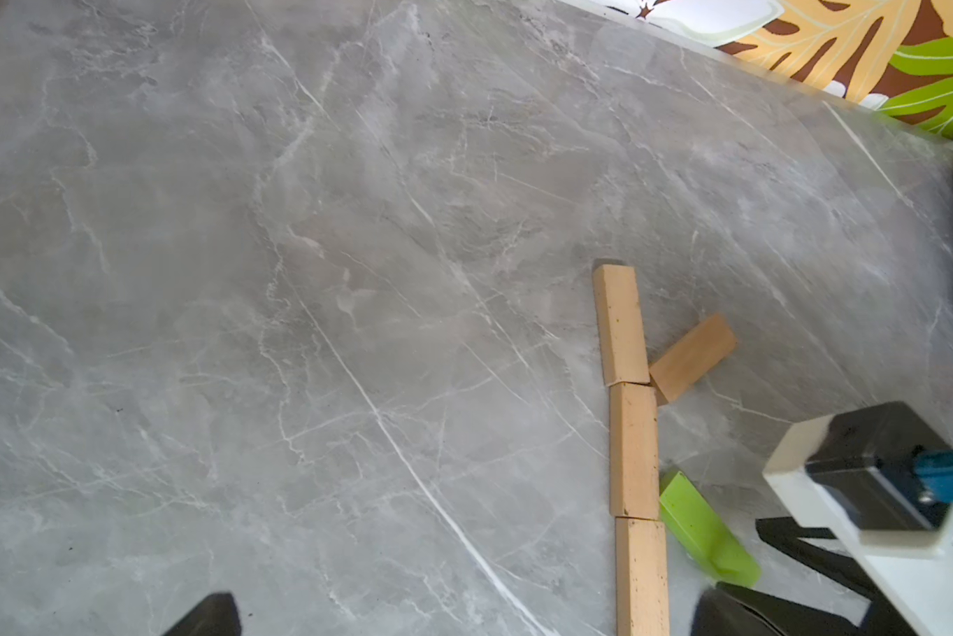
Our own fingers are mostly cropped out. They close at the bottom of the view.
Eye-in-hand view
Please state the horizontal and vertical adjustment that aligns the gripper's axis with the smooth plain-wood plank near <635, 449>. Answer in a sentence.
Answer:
To center the smooth plain-wood plank near <635, 449> on the tool axis, the gripper moves 10.5 centimetres to the right and 8.8 centimetres down.
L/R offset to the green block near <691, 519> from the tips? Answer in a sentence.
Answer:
The sideways correction needed to align the end effector with the green block near <691, 519> is 13.8 centimetres to the right.
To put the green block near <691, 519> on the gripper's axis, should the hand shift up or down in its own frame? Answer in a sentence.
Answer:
To aim directly at the green block near <691, 519>, the end effector must shift, in its own frame, down.
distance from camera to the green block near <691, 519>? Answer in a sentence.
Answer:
Seen from the camera, the green block near <691, 519> lies at a depth of 28.4 centimetres.
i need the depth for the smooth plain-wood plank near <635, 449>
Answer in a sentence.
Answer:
From where the picture was taken, the smooth plain-wood plank near <635, 449> is about 28.4 centimetres away.
